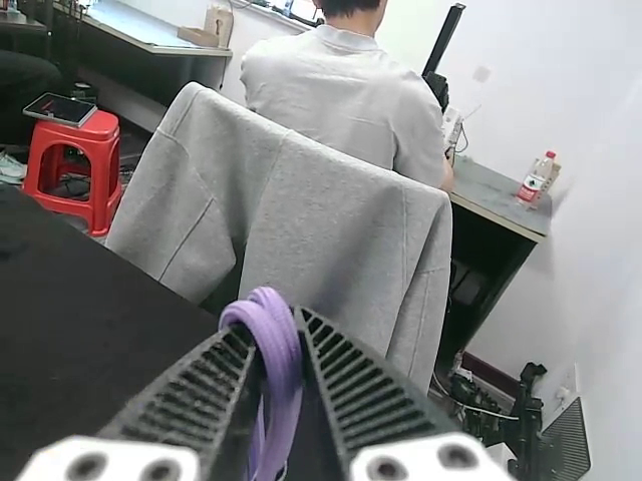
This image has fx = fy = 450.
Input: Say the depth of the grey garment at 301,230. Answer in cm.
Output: 72.2 cm
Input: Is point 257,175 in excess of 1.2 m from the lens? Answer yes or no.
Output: No
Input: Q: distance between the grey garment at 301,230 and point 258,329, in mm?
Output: 606 mm
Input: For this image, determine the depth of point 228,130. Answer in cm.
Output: 71.7 cm
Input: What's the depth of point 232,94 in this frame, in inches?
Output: 92.6 in
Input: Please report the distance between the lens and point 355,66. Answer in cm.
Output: 87.5 cm
